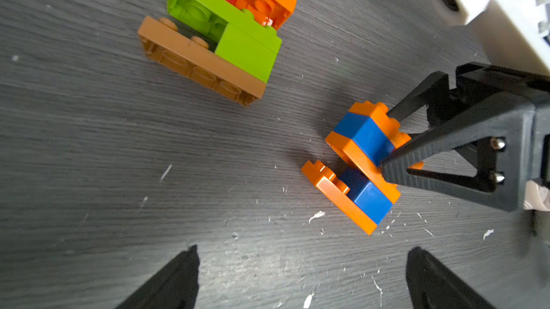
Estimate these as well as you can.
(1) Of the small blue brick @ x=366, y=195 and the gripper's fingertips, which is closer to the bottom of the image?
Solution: the gripper's fingertips
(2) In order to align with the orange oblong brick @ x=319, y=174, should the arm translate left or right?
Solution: right
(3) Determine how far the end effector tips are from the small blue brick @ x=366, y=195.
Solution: about 82 mm
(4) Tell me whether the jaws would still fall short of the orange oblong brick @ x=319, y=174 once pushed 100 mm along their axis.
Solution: no
